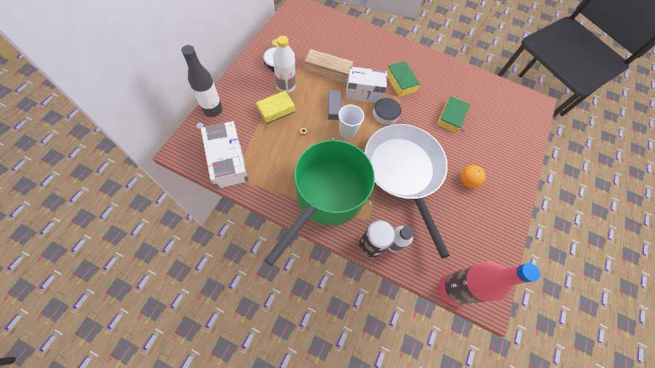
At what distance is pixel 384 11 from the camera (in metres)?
2.372

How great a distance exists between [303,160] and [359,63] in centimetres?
47.9

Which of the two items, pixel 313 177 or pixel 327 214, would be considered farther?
pixel 313 177

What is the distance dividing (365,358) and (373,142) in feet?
3.443

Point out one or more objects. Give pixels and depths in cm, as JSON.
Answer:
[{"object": "box", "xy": [365, 85], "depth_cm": 95.4}, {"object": "bottle", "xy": [485, 282], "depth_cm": 61.1}]

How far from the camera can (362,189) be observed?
89.2cm

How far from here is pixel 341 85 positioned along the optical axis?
1.044 m

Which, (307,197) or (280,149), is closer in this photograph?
(307,197)

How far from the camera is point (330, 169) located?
91.0cm

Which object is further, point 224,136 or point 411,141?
point 411,141

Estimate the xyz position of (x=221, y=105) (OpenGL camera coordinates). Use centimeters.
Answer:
(-32.5, 24.2, -96.9)

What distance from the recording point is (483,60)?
88.67 inches

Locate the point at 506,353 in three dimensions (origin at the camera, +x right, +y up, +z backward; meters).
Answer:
(0.848, -0.799, -1.486)

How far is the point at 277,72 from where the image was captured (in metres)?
0.940

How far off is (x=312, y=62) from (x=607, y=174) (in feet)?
6.642

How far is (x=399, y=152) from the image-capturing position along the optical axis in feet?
3.119

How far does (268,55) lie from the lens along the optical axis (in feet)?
3.365

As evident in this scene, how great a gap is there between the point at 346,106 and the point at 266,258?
0.489m
